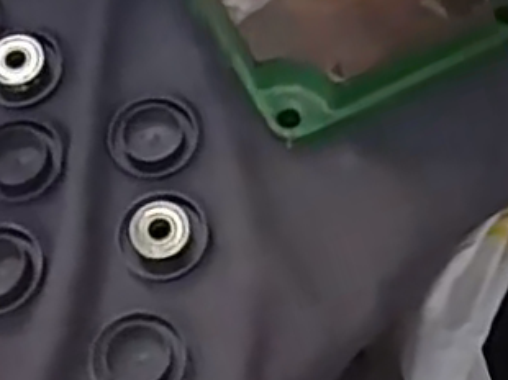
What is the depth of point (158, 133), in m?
0.402
